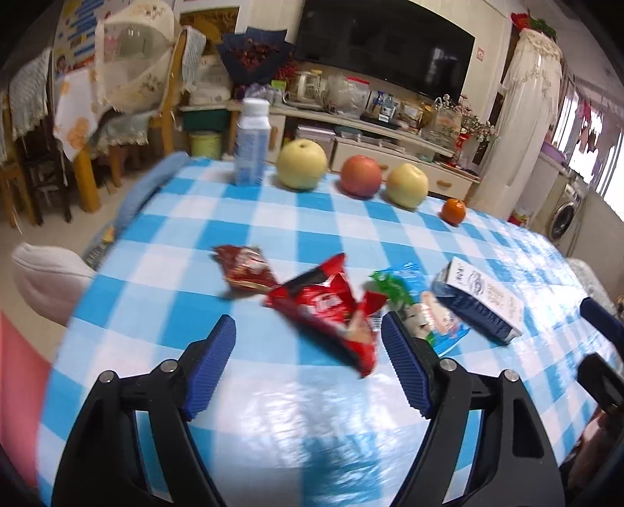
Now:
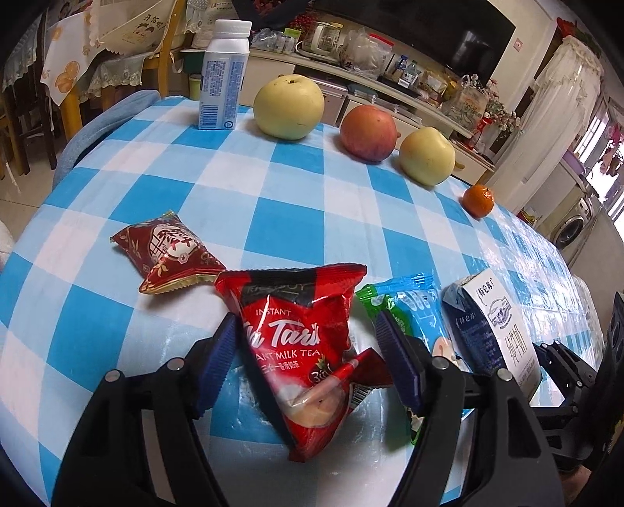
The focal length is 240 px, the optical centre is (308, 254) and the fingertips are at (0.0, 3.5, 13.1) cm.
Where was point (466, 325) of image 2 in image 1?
[459, 304]
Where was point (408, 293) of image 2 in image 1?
[401, 271]
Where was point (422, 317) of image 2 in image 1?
[410, 281]
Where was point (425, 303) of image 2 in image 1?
[413, 275]
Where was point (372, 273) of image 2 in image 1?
[377, 268]
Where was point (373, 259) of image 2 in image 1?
[377, 260]
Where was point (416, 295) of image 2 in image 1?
[407, 272]
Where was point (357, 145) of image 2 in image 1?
[354, 187]
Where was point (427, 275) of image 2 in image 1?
[414, 263]
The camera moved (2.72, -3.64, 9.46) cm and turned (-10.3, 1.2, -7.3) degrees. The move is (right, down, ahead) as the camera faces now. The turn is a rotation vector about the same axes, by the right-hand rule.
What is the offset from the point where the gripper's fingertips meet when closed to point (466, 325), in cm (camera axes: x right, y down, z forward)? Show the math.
In image 1: (459, 304)
Lens distortion: too large to triangulate
Depth ≈ 15.0 cm
Right of the camera ≈ 12.3 cm
Down from the camera ≈ 5.5 cm
From the fingertips = (right, down, depth) − fingertips = (12.3, 5.5, 15.0) − (0.0, 3.5, 13.1) = (12.3, 2.0, 1.9) cm
Would the fingertips close on that exact spot? no
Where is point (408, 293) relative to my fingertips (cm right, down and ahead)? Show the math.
In image 1: (401, 271)
Lens distortion: small
Without the rotation = (401, 271) rotated by (10.3, -1.2, 7.3) degrees = (395, 239)
Disparity in y = 239 − 293 = -54 px
Pixels from centre = 239 − 254 = -15 px
Depth = (focal length × move down − pixels from centre × move ahead) / disparity = (240 × (-3.64) − (-15) × 9.46) / (-54) = (-873.6 − (-141.9)) / (-54) = -731.7 / (-54) = 13.6 cm
Right of the camera ≈ 6.1 cm
Down from the camera ≈ 2.3 cm
From the fingertips = (right, down, depth) − fingertips = (6.1, 2.3, 13.6) − (0.0, 3.5, 13.1) = (6.1, -1.2, 0.5) cm
Would the fingertips close on that exact spot? no
